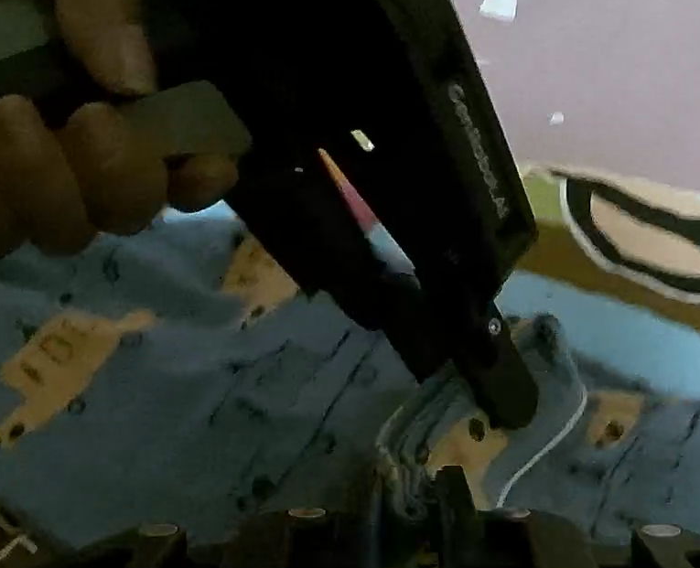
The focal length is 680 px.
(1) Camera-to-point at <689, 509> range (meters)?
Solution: roughly 0.196 m
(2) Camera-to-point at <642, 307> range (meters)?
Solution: roughly 0.317 m
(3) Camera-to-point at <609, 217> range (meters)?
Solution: roughly 0.392 m
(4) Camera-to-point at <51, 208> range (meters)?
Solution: roughly 0.140 m
